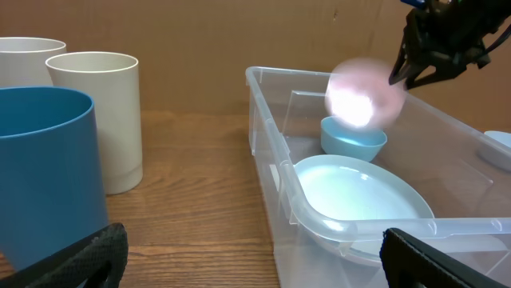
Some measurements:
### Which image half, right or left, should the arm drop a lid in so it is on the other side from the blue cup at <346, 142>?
Left.

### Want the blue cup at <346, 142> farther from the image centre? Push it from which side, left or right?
Left.

